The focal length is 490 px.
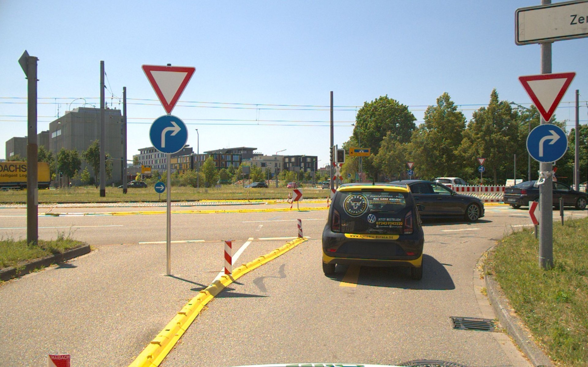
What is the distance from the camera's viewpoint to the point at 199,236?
1326 cm

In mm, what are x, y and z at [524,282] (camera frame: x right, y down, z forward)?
(2975, 1279, 6512)

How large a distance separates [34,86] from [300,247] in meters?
6.48

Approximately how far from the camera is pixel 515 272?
24.3 ft

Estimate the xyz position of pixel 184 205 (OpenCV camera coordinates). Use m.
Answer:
(-5.76, 1.18, 24.88)

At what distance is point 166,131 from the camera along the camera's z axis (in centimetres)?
808

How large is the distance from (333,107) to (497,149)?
90.4 ft

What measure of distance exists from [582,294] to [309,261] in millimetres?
4635

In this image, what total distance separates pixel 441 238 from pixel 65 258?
9133 millimetres

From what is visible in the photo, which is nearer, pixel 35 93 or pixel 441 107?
pixel 35 93

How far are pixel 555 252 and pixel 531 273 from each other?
2.42m

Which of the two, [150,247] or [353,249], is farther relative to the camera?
[150,247]

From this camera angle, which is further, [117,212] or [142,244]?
[117,212]

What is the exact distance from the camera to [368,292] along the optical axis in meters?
6.92

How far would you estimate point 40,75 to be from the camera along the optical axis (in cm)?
1026

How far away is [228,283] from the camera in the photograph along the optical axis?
23.9 feet

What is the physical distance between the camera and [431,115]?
230 ft

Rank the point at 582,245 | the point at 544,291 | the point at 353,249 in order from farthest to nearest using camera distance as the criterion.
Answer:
the point at 582,245, the point at 353,249, the point at 544,291

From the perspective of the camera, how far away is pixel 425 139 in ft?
221

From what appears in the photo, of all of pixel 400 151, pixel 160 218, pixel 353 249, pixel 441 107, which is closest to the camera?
pixel 353 249

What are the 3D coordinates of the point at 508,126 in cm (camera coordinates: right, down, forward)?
(2547, -623, 6017)

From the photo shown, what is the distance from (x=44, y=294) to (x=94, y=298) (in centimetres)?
70

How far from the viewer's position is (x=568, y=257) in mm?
8594
